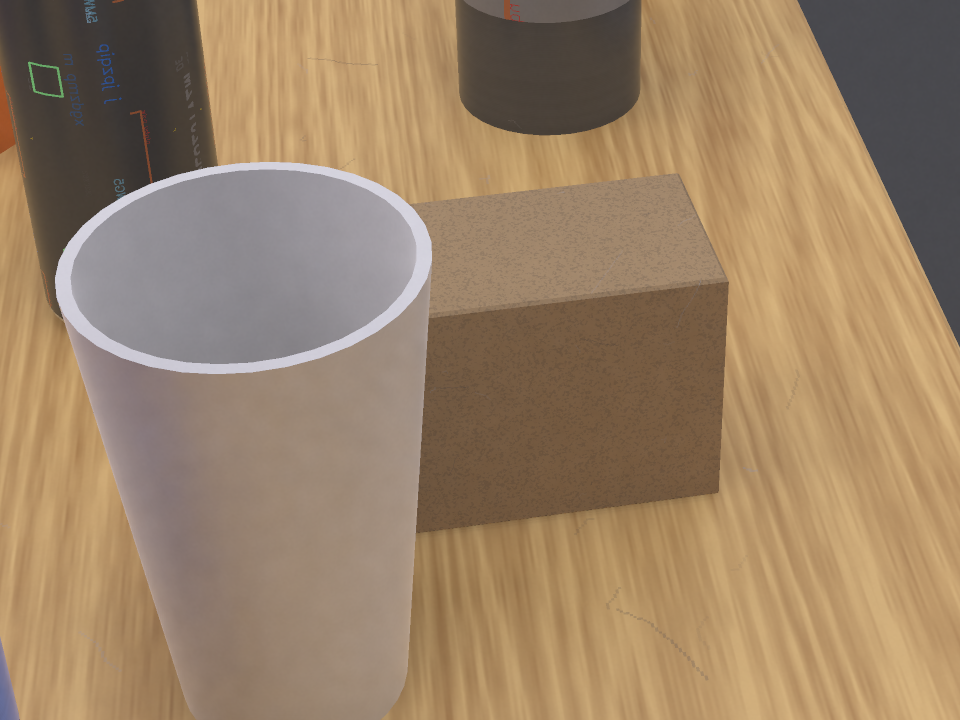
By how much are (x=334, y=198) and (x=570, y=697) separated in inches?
4.89

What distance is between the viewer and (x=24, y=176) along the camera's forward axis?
1.802 feet

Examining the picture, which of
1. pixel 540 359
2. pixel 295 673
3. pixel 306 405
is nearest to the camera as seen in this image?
pixel 306 405

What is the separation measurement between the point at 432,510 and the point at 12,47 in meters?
0.160

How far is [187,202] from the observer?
16.68 inches

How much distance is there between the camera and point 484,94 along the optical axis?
2.140 ft

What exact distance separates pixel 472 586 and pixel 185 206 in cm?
12.1

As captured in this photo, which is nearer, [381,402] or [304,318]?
[381,402]

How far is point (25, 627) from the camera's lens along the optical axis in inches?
18.85

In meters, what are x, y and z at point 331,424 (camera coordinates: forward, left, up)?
(0.383, 0.028, -0.012)

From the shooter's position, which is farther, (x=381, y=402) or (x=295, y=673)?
(x=295, y=673)

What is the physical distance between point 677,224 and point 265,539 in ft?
0.472

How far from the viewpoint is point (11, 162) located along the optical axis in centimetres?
64.9

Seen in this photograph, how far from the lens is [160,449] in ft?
1.265

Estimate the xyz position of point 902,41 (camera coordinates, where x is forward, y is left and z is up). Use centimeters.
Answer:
(199.2, -41.3, 31.1)

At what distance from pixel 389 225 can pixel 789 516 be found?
14.4cm

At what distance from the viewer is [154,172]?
0.537 m

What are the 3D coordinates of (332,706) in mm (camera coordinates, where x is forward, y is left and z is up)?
(436, 32, -74)

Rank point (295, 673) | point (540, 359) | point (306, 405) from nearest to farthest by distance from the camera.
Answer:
point (306, 405), point (295, 673), point (540, 359)

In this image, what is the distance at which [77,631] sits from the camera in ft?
1.565

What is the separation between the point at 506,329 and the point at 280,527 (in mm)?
93

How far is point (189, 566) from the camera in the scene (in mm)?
408
